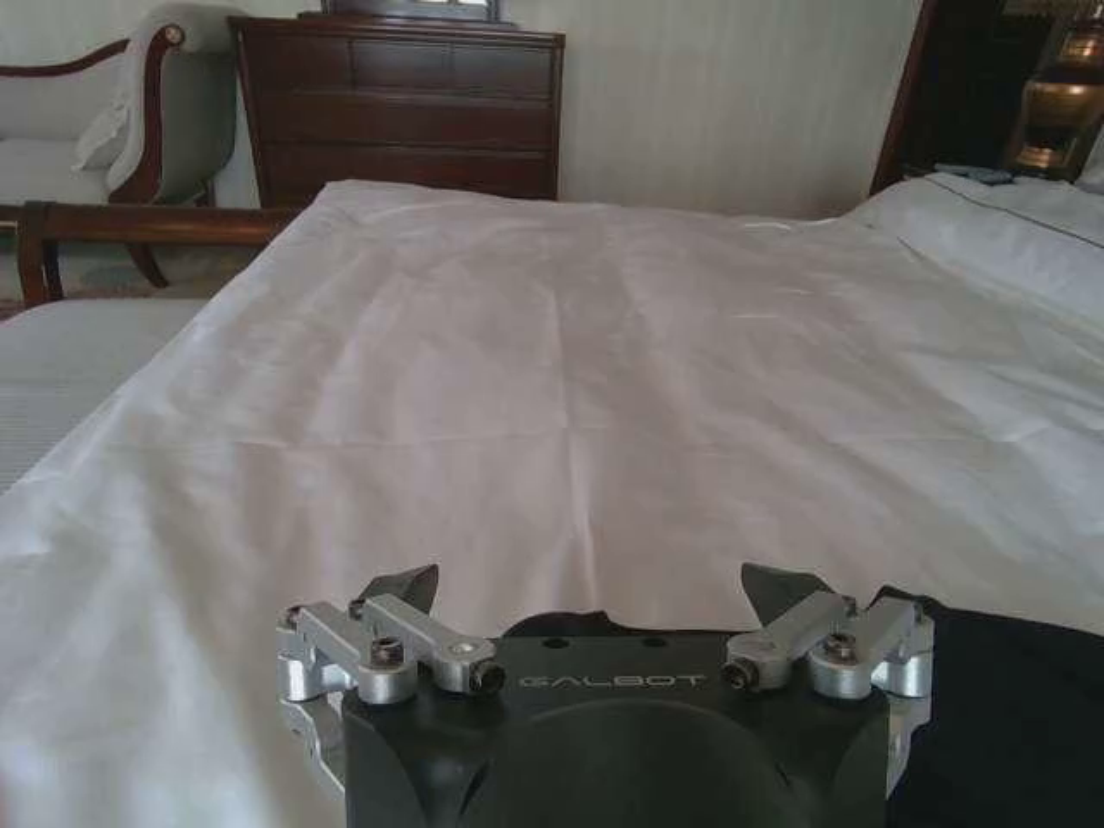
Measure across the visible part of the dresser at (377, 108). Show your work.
Physical size ≈ 113.1 cm
Opposite edges: (248, 112), (560, 104)
Size in the image = √((560 − 248)² + (112 − 104)²) = 312 px
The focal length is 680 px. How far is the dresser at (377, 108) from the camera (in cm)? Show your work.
Depth = focal length × physical size / size in the image = 680 × 113.1 / 312 = 246.5 cm
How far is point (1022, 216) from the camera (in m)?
1.043
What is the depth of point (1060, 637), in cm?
36.2
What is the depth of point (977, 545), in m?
0.455
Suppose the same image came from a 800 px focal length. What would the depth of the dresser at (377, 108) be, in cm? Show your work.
Depth = focal length × physical size / size in the image = 800 × 113.1 / 312 = 290.0 cm
